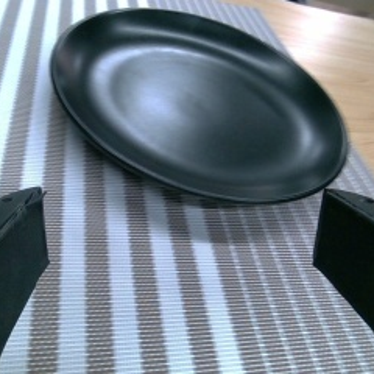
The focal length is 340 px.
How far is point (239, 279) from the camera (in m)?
0.174
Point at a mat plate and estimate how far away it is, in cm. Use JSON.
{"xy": [195, 100], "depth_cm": 26.5}
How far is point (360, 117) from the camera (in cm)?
31.2
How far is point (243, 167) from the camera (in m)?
0.221
